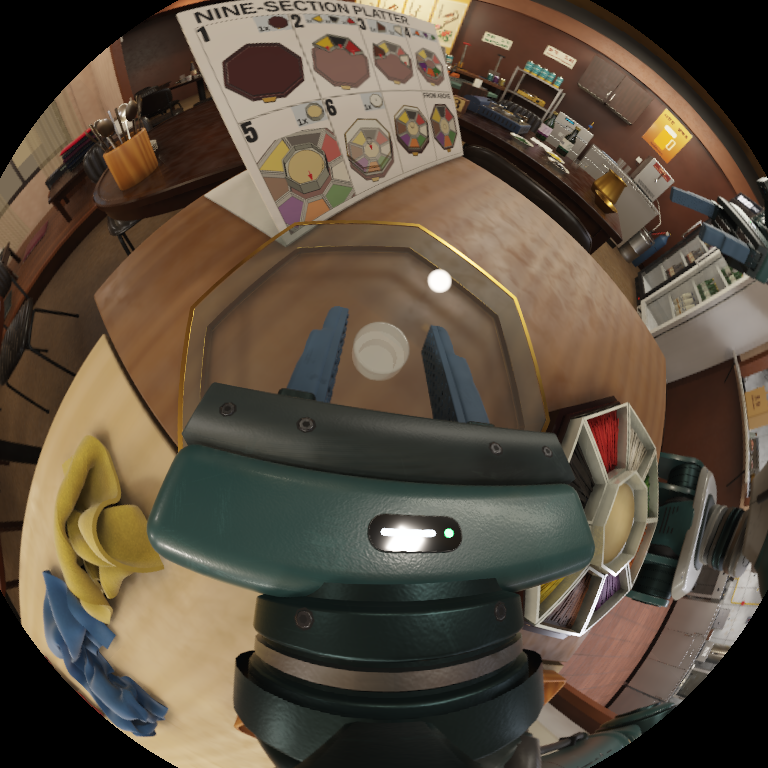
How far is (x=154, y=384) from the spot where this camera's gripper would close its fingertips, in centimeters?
21.2

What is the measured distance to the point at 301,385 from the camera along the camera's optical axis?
0.087 metres

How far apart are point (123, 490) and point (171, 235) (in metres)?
0.294

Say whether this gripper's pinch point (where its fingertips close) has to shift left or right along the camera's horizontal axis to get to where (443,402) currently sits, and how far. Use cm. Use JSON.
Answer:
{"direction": "right", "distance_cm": 2.3}

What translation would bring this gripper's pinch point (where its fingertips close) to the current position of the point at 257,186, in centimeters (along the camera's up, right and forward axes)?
(14.7, -11.6, 2.1)

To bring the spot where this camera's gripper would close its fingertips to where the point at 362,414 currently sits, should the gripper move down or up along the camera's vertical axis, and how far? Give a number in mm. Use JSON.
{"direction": "down", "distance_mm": 39}

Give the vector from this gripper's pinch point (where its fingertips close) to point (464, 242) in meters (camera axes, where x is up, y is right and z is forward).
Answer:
(0.141, 0.096, 0.128)

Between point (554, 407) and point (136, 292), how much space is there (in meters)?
0.481

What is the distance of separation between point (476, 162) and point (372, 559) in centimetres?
68.1

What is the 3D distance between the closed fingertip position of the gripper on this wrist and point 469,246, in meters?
0.213

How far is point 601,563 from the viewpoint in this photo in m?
0.141

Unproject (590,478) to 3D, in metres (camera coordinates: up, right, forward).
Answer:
(-0.092, 0.201, 0.188)

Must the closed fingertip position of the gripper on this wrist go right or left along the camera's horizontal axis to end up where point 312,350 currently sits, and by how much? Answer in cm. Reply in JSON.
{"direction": "left", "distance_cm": 3.1}

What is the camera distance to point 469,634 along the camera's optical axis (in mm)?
25

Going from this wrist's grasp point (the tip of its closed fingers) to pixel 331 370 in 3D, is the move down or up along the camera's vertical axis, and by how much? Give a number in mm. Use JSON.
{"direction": "down", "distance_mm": 26}

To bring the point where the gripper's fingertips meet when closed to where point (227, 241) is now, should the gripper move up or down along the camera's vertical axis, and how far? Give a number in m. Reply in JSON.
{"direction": "up", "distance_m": 0.126}

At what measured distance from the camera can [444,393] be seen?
0.107m

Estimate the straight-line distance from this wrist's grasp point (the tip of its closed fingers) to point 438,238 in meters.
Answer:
0.130

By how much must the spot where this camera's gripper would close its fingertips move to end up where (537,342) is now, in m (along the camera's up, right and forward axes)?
(0.016, 0.170, 0.107)

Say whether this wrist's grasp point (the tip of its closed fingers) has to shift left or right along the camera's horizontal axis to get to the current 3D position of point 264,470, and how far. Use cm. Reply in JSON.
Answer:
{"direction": "left", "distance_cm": 2.6}
